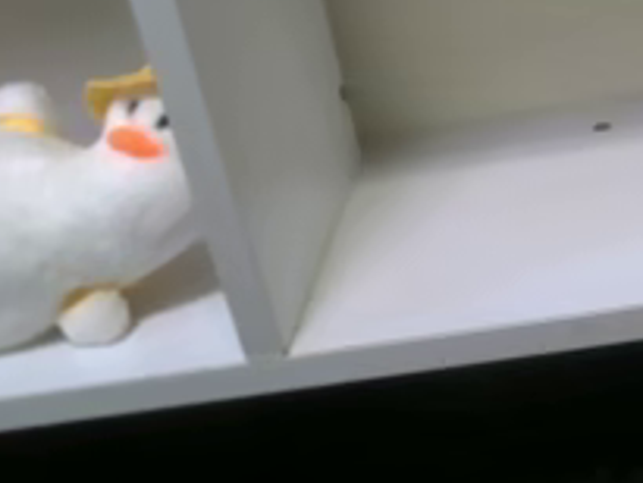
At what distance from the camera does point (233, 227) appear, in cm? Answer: 31.0
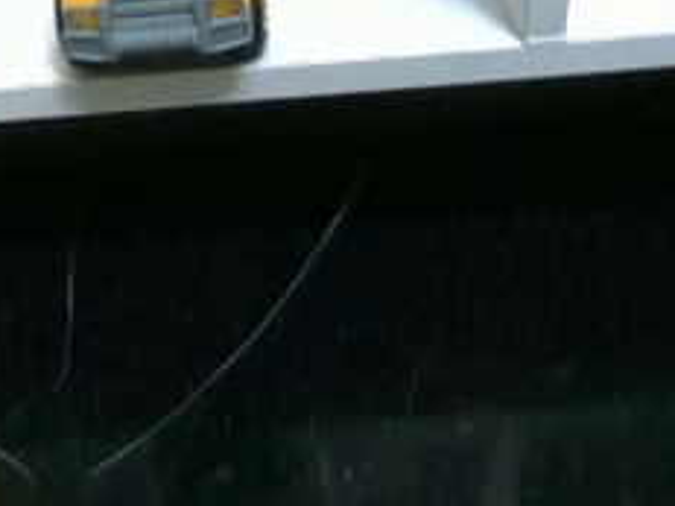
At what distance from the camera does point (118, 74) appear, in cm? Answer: 28.5
